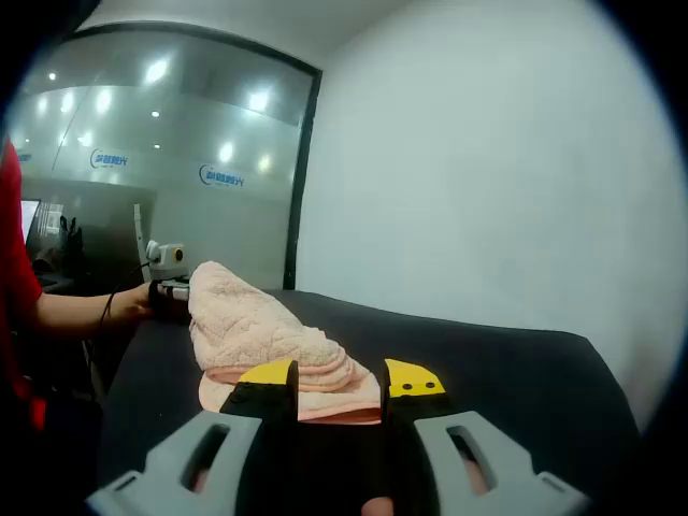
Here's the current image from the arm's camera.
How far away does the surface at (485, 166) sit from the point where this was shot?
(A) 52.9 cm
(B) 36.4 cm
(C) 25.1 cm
(A) 52.9 cm
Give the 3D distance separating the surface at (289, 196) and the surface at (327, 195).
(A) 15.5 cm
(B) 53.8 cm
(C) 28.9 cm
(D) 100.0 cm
(C) 28.9 cm
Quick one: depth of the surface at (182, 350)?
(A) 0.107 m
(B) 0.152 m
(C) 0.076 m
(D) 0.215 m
(D) 0.215 m
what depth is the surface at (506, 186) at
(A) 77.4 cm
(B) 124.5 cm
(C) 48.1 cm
(C) 48.1 cm
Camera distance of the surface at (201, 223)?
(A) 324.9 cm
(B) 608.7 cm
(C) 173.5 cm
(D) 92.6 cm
(D) 92.6 cm
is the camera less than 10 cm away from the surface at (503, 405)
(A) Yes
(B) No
(B) No
